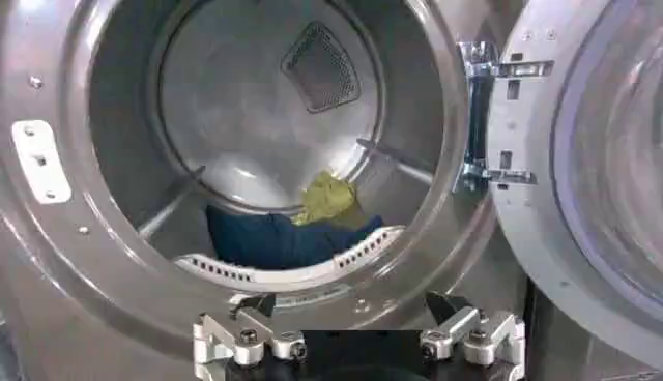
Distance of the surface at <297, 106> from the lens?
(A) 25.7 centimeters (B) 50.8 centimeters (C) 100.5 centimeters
A
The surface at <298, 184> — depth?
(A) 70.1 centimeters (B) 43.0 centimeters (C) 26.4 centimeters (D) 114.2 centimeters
C
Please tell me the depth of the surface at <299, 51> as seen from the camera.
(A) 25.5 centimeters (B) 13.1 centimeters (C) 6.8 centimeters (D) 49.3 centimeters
A
